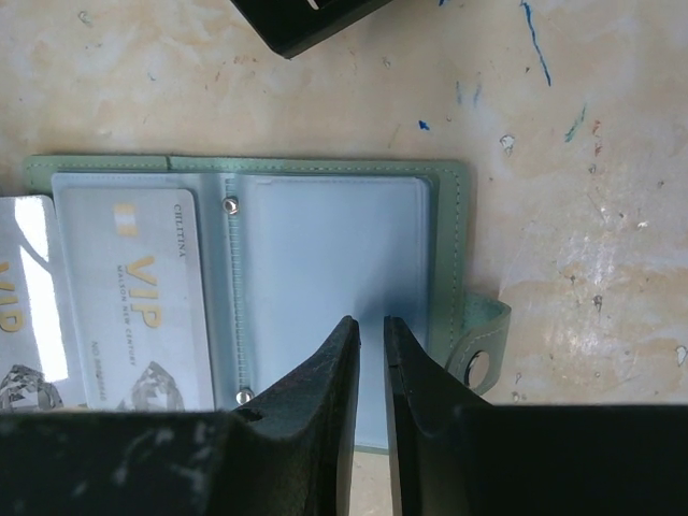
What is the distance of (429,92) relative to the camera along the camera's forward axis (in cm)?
13.9

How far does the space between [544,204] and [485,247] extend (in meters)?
0.022

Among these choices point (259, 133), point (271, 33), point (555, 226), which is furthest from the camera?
point (259, 133)

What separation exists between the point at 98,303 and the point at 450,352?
0.429ft

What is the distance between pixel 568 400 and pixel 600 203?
66mm

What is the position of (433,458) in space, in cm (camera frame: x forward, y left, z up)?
(4.4, -0.9, -2.0)

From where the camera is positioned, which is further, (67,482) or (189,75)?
(189,75)

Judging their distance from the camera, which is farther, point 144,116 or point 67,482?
point 144,116

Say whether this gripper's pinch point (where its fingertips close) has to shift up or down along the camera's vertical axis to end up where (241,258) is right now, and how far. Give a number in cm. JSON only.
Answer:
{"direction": "up", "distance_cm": 2.1}

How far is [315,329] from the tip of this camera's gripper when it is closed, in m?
0.023

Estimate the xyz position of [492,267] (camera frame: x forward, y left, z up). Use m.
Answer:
(0.145, -0.048, -0.003)

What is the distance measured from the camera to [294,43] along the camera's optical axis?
0.117 m

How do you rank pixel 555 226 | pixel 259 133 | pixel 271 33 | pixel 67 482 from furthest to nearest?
pixel 259 133 → pixel 555 226 → pixel 271 33 → pixel 67 482

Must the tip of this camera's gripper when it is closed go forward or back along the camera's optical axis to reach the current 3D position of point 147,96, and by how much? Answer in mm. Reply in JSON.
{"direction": "forward", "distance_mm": 18}

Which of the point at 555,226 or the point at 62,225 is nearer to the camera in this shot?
the point at 555,226

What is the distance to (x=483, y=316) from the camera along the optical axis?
14.7 centimetres

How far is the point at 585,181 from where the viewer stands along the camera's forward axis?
132 millimetres

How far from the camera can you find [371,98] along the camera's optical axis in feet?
0.475

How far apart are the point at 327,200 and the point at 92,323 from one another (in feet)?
0.344

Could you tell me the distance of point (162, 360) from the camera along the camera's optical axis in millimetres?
177

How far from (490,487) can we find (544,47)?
132 millimetres

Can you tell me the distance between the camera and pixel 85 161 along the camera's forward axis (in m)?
0.173

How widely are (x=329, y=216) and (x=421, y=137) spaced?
38 mm

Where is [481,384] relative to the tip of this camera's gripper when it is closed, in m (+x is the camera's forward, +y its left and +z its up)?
(0.004, -0.037, -0.021)

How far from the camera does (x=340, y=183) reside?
14.8 centimetres

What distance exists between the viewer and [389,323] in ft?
0.450

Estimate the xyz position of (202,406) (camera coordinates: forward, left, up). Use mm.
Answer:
(177, 52, -55)
